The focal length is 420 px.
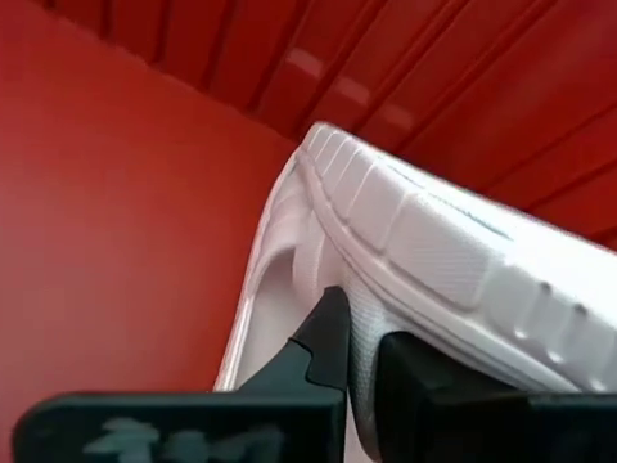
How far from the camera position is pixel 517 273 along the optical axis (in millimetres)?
69

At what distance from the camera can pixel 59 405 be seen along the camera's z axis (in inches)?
1.38

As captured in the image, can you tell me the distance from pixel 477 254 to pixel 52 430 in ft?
0.218

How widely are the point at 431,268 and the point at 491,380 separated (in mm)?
26

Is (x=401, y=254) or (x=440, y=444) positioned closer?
(x=440, y=444)

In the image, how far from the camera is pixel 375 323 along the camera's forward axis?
8.5cm

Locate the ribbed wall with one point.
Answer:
(440, 77)

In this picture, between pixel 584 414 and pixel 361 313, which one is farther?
pixel 361 313

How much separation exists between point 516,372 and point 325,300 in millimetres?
43

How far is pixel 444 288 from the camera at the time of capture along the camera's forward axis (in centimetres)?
7.8

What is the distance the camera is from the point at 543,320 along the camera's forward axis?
65 millimetres

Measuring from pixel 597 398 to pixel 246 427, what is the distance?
30 mm

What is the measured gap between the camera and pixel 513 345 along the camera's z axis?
0.067 metres

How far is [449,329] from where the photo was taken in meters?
0.073

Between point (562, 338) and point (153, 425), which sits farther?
point (562, 338)

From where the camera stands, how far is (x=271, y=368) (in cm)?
6.4

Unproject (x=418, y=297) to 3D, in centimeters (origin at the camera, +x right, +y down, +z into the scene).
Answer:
(2.1, 1.3, 8.1)

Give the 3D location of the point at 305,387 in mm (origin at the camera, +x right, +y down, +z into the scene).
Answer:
(0, 22, 58)
